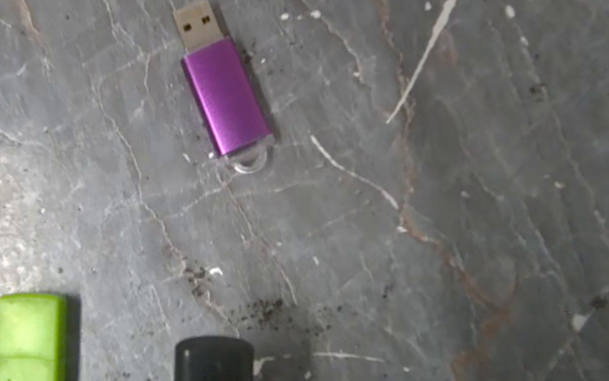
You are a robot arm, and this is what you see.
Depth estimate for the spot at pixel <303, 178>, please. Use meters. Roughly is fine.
0.13 meters

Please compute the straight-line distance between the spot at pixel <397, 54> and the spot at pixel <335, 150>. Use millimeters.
35 millimeters

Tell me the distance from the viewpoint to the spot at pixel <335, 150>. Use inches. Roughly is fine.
5 inches

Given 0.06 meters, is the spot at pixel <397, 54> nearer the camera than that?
No

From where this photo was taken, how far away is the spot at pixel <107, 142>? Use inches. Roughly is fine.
5 inches

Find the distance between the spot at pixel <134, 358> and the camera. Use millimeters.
114 millimeters

